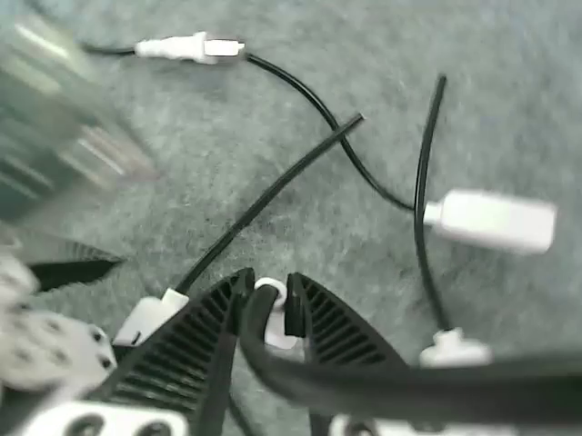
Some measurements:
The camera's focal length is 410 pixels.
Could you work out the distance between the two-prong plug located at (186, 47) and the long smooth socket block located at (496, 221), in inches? 7
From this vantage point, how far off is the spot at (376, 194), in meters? 0.22
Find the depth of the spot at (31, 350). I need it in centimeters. 12
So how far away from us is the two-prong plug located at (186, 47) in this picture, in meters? 0.21
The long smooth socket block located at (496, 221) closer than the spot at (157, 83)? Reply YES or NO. YES.
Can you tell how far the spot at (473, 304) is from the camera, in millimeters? 219
